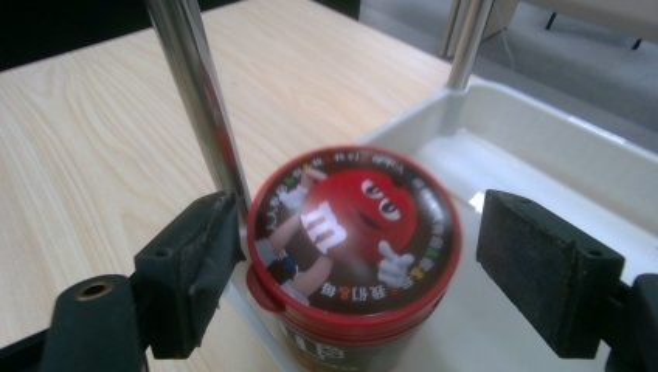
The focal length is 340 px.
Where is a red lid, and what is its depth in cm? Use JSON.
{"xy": [354, 234], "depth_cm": 9.9}
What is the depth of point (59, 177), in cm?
26.9
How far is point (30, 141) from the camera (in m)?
0.296
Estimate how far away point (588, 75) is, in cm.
156.3
